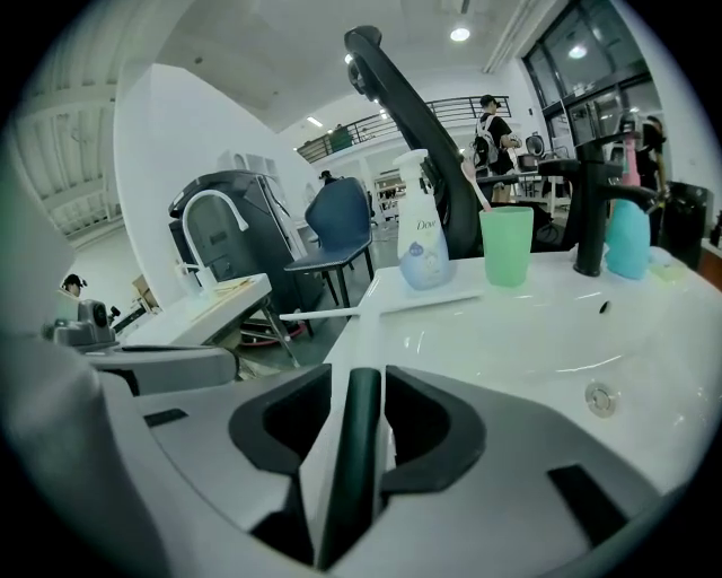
measured depth of point (345, 127) ... 4.03 metres.
foreground pick, point (319, 297) vs point (283, 154) ... Point (319, 297).
measured depth of point (276, 155) ... 2.35 metres.
